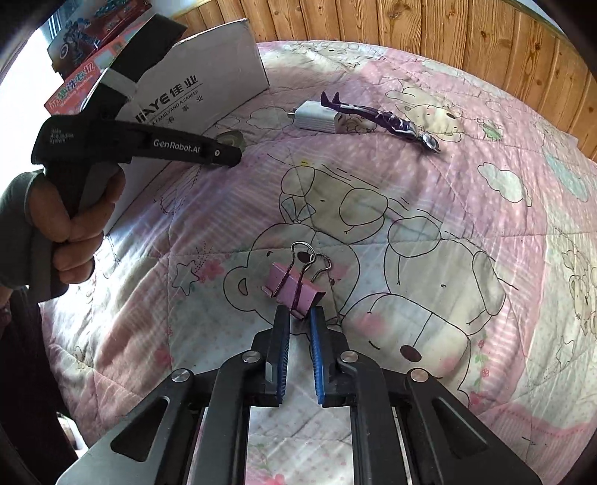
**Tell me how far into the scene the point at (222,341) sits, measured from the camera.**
0.131 m

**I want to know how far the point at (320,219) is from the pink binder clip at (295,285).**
0.053 m

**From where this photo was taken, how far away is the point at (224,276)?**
0.151 m

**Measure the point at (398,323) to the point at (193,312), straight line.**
0.131 m

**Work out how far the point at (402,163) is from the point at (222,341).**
0.189 m

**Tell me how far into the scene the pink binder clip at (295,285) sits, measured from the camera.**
0.127 m

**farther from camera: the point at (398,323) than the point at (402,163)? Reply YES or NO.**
NO

